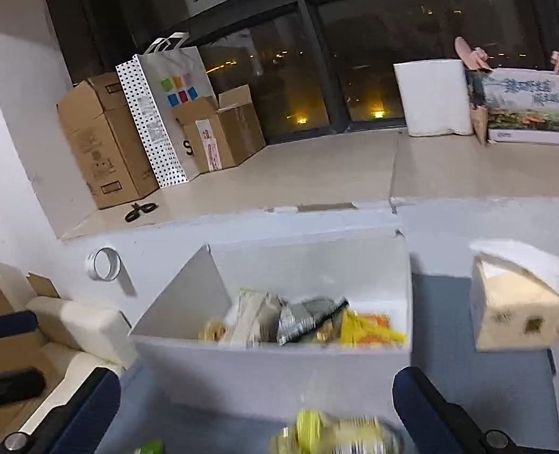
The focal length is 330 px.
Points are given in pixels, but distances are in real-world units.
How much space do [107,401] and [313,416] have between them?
0.232m

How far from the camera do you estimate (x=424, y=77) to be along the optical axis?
0.628 meters

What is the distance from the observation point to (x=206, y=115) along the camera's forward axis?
812mm

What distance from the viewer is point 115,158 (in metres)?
0.816

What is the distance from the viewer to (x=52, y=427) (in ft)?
0.192

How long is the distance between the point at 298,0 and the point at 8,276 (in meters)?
1.499

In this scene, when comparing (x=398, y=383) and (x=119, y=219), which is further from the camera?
(x=119, y=219)

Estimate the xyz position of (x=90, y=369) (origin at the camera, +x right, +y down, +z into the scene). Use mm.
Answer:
(-575, 419, 808)

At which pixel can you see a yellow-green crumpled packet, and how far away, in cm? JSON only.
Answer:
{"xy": [334, 445], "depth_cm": 20.7}

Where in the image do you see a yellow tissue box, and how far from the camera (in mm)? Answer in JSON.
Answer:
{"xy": [521, 312], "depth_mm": 264}

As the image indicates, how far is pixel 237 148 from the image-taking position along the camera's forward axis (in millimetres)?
874

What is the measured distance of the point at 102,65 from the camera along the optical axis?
101.6 cm

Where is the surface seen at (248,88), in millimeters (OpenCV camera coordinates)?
(-90, -438, 970)

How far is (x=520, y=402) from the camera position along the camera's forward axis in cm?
22.9

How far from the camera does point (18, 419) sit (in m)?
0.601

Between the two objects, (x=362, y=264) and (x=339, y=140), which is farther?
(x=339, y=140)

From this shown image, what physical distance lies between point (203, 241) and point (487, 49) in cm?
88.3

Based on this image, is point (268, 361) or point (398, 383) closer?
point (398, 383)

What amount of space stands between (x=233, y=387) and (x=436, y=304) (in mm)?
284
